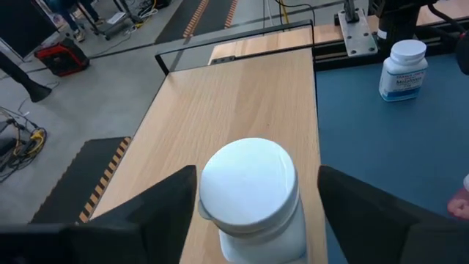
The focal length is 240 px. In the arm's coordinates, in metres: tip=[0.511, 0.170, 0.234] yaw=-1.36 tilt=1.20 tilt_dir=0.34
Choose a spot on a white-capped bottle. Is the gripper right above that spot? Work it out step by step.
White-capped bottle: pixel (249, 194)
Spot straight below the gripper: (285, 237)
Offset right in the picture ≈ -0.002 m
Offset up in the picture ≈ -0.017 m (as if seen from straight overhead; perspective puts the point's pixel above the landing spot)
Picture right, in the arm's axes = (cos(yaw), sin(yaw)) = (cos(-1.36), sin(-1.36)) = (0.209, -0.978)
Picture up, in the arm's axes = (-sin(yaw), cos(yaw)) = (0.978, 0.209)
Move = offset right * picture right + offset up * picture up = -0.002 * (0.209, -0.978) + (-0.017) * (0.978, 0.209) = (-0.017, -0.002) m
Target = tip + move = (0.511, 0.170) + (-0.017, -0.002) = (0.494, 0.168) m
Length of the move = sqrt((-0.017)^2 + (-0.002)^2) = 0.017 m
Lined up (within 0.02 m)? 0.017 < 0.02, so yes
